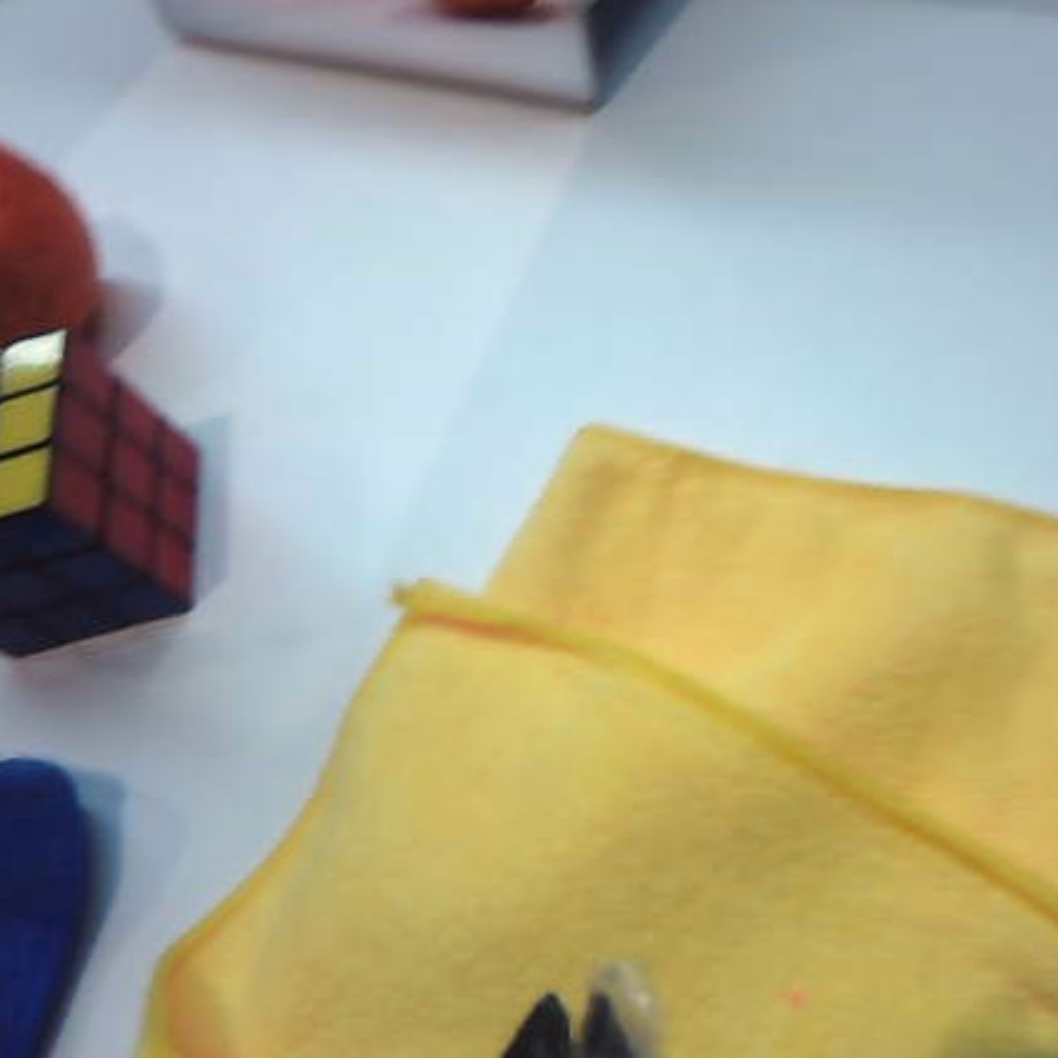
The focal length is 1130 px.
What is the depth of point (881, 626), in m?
0.25
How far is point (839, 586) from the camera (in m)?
0.26
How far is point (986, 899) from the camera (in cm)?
21.9
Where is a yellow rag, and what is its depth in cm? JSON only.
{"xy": [899, 766], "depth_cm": 23.8}
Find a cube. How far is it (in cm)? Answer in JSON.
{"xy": [36, 491], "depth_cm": 26.7}
